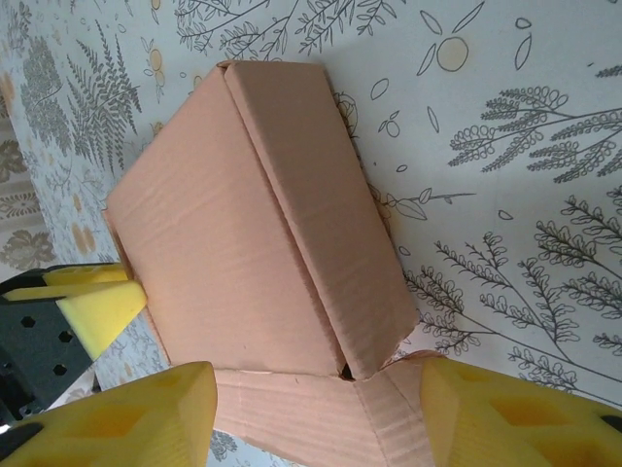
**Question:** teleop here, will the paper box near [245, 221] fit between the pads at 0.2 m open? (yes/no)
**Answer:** yes

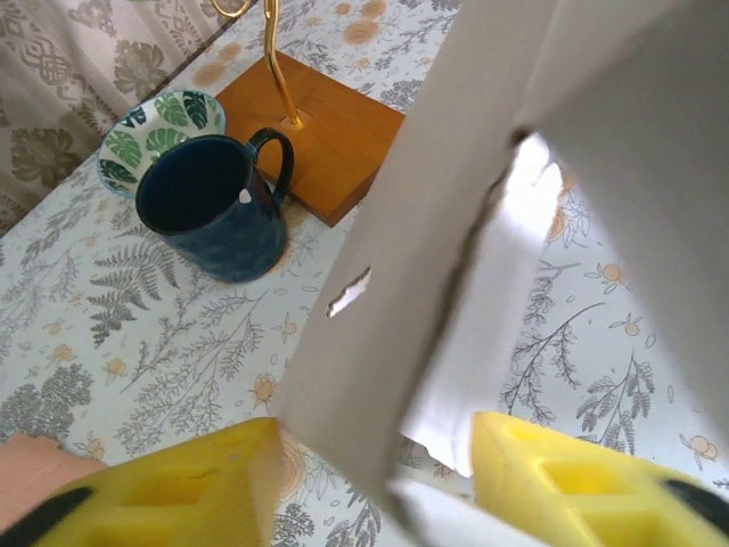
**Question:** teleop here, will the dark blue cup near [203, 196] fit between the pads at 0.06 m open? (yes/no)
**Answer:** no

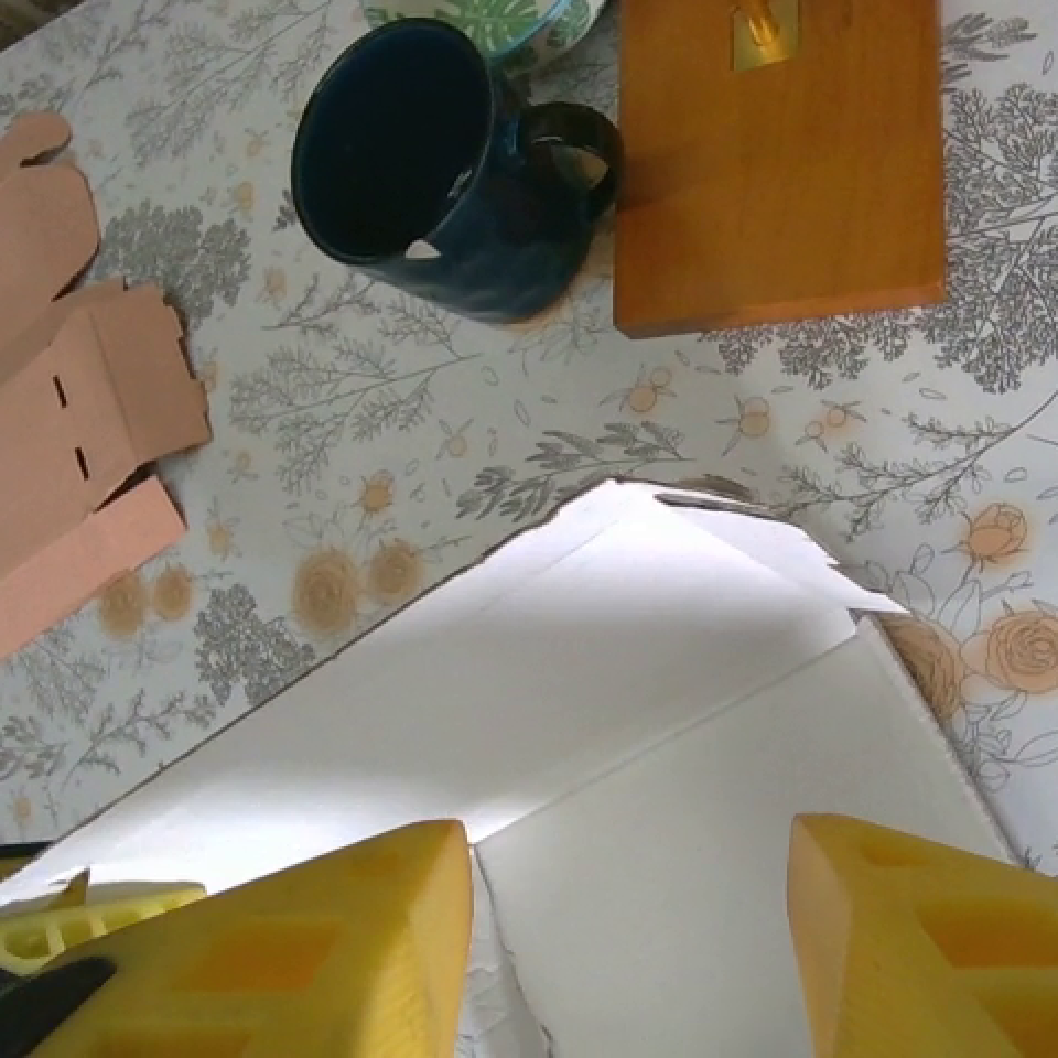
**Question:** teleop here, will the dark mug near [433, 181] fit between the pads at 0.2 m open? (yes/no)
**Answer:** yes

